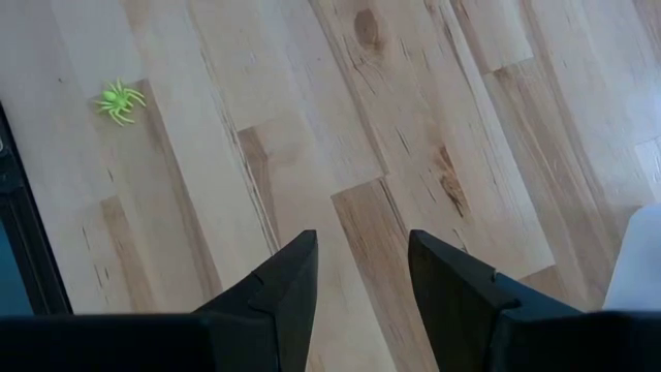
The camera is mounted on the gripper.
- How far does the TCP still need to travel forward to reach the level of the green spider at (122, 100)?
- About 5.3in
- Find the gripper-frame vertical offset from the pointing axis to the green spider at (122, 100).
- 1.2in up
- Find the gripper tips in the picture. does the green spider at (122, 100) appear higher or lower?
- Higher
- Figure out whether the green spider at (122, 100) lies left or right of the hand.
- Left
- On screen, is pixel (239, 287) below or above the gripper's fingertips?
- Below
